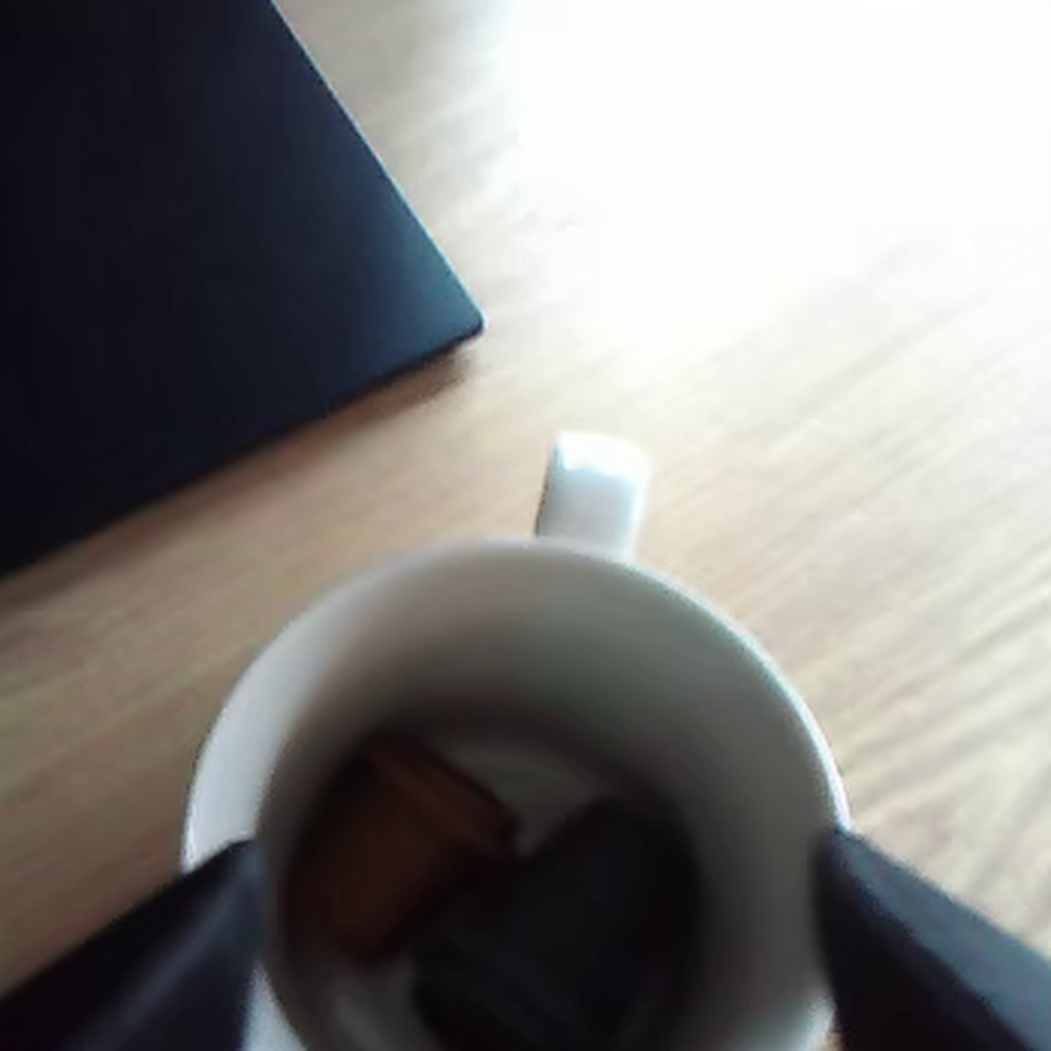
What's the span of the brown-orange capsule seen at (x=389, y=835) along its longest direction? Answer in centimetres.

3.7 centimetres

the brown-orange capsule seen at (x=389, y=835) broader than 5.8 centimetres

nope

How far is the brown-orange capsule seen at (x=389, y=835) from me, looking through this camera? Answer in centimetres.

21.7 centimetres

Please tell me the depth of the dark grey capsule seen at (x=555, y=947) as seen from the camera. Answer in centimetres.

20.6 centimetres

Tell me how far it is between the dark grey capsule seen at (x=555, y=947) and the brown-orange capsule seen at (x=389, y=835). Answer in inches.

1.2 inches

